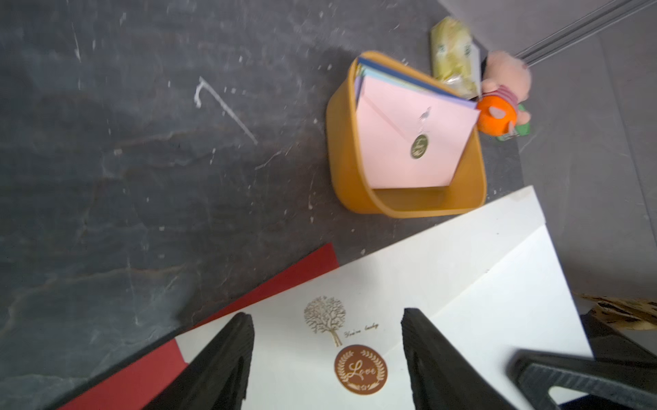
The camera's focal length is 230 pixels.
Operator: Suppose a cable pulls the cream paper envelope at pixel [477, 271] and the pink envelope at pixel [407, 160] toward the lens at the same speed. Does the pink envelope at pixel [407, 160] arrive first?
Robot: No.
Operator: Camera's-eye view: which sideways move, left or right, would risk hitting the pink envelope at pixel [407, 160]?
Robot: Right.
Operator: If the gripper must move toward the pink envelope at pixel [407, 160], should it shift left or right in this view?
Robot: Right.
